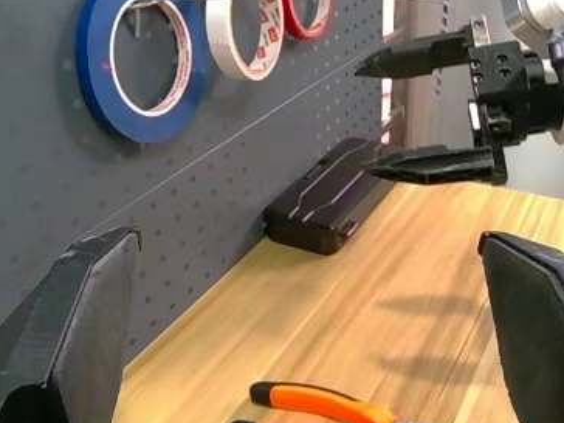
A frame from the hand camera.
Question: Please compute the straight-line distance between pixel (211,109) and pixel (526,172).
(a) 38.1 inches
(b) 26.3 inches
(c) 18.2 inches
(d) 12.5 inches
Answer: (b) 26.3 inches

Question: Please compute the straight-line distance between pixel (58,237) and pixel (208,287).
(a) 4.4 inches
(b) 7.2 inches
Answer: (b) 7.2 inches

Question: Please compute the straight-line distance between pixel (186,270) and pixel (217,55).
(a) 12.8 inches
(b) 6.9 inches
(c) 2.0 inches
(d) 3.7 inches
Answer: (b) 6.9 inches

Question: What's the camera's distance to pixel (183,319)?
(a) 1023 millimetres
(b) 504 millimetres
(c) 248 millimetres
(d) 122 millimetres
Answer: (b) 504 millimetres

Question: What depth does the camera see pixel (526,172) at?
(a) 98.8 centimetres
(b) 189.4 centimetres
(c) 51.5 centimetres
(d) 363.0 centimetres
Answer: (a) 98.8 centimetres

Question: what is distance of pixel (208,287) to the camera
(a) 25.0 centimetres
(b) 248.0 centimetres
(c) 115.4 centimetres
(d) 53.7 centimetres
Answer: (d) 53.7 centimetres

